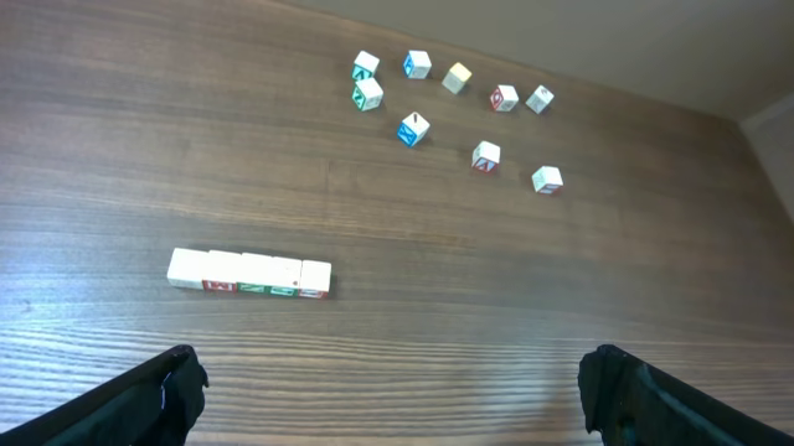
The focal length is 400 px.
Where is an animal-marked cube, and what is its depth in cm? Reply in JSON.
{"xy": [414, 128], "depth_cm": 54.6}
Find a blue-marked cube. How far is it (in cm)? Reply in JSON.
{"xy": [367, 92], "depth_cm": 54.7}
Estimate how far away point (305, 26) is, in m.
0.60
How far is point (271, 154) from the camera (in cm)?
49.0
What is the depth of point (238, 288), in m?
0.40
